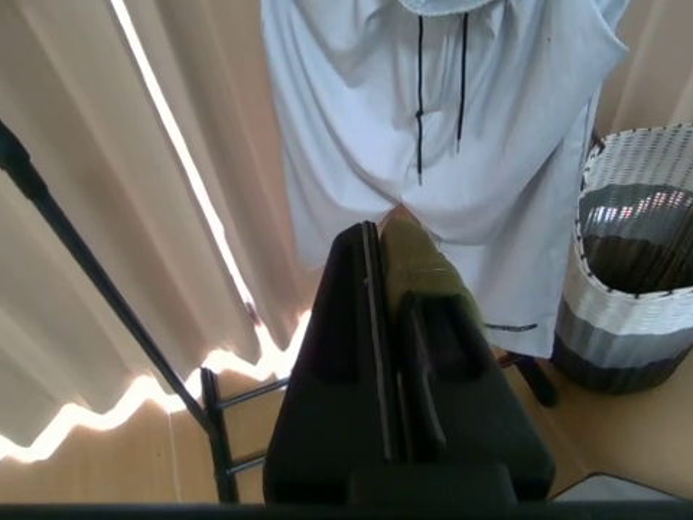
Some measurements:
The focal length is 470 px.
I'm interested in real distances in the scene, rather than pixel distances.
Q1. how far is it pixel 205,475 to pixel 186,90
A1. 824 millimeters

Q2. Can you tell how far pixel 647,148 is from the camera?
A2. 1024 millimeters

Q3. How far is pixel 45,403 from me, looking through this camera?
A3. 1111 millimeters

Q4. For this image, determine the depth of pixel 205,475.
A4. 1057 millimeters

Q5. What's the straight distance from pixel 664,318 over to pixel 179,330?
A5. 973 millimeters

